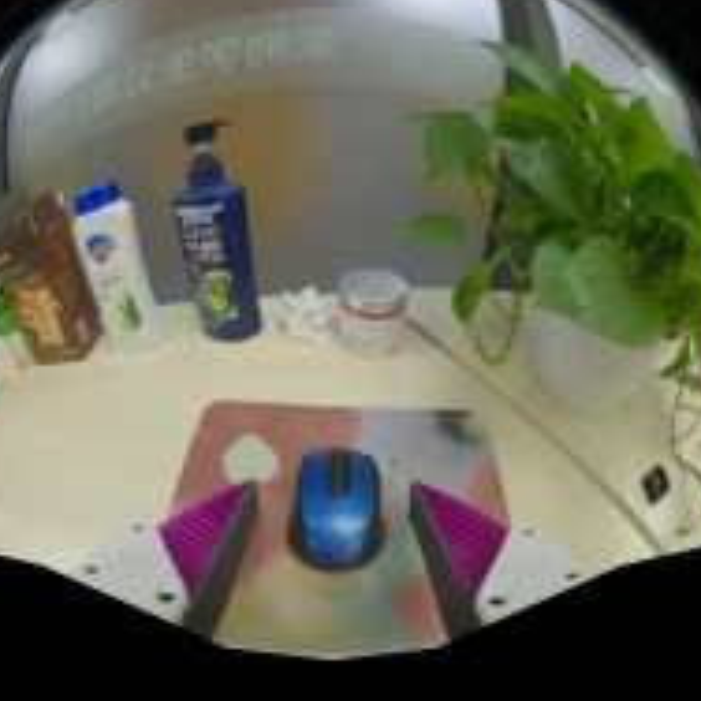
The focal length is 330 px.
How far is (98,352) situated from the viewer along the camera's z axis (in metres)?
0.333

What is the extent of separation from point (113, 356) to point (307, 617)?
0.362 m

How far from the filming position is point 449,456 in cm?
24.8

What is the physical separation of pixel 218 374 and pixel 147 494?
0.144m

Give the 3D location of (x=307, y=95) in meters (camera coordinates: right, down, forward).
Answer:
(-0.052, -0.352, 0.339)

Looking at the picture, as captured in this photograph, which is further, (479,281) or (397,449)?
(397,449)

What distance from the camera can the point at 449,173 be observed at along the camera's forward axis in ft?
0.780

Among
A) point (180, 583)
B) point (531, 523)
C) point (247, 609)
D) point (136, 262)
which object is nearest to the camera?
point (180, 583)

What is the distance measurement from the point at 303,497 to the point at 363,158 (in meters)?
0.433

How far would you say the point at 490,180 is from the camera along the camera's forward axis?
11.03 inches

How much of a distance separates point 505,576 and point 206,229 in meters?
0.318

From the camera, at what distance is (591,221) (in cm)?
15.9

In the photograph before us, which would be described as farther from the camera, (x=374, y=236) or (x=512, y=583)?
(x=374, y=236)

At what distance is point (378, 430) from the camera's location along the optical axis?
26.6 centimetres

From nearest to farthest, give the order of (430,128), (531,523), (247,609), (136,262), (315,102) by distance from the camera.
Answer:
(247,609) → (531,523) → (430,128) → (136,262) → (315,102)

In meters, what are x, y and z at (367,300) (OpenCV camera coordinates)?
(0.016, -0.047, 0.301)

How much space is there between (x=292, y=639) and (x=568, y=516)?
0.756ft

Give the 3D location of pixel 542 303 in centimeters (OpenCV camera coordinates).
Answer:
(8.1, -2.0, 11.9)

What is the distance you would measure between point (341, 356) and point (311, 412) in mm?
82

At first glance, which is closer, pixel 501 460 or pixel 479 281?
pixel 479 281

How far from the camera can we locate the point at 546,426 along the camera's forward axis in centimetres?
26.9

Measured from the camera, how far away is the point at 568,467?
0.775 feet

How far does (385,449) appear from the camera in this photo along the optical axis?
0.829 ft
